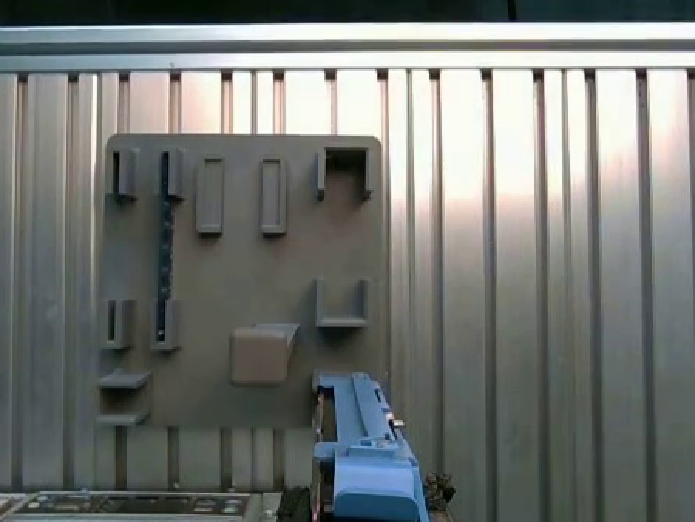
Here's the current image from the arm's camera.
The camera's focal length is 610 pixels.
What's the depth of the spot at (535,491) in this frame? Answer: roughly 0.459 m
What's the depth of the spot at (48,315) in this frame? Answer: roughly 0.448 m
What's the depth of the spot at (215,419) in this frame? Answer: roughly 0.444 m
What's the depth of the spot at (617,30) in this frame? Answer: roughly 0.466 m
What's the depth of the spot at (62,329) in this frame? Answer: roughly 0.449 m
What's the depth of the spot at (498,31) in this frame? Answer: roughly 0.464 m
